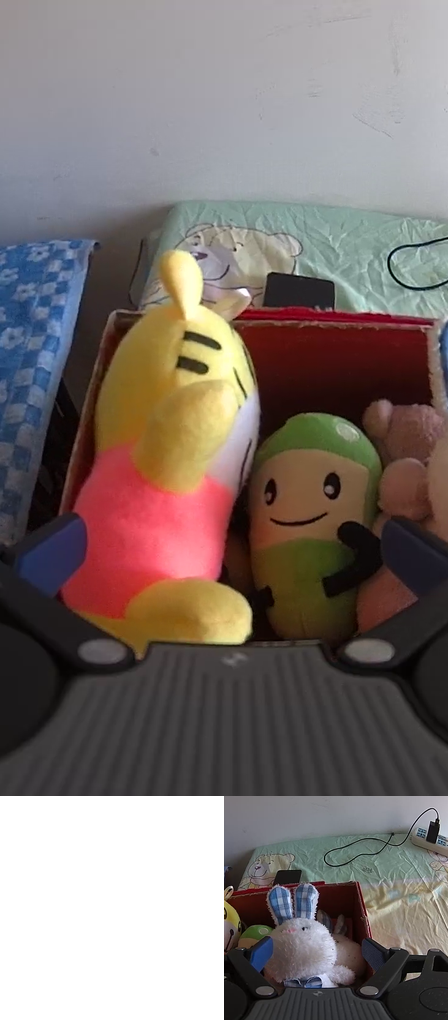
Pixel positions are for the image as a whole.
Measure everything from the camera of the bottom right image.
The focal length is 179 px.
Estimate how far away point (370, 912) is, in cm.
37.4
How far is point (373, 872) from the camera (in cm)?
47.7
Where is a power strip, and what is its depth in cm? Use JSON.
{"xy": [433, 842], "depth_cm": 49.3}
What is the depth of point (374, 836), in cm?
60.3
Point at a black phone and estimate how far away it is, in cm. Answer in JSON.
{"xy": [288, 877], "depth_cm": 48.1}
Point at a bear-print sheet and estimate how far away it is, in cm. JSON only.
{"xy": [413, 893], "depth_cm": 40.7}
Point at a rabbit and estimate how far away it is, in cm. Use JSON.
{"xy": [303, 946], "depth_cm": 16.1}
